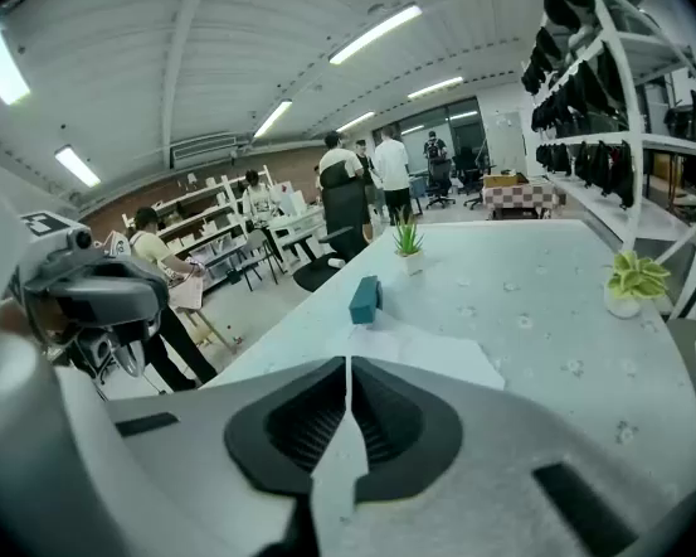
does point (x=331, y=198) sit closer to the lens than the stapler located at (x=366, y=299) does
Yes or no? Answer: no
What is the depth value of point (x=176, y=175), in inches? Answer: around 108.6 in
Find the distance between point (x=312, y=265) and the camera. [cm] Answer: around 155.6 cm
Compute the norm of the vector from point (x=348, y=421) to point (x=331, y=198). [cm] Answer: around 151.5 cm
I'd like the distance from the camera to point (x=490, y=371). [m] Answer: around 0.169 m
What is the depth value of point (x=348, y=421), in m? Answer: around 0.177 m
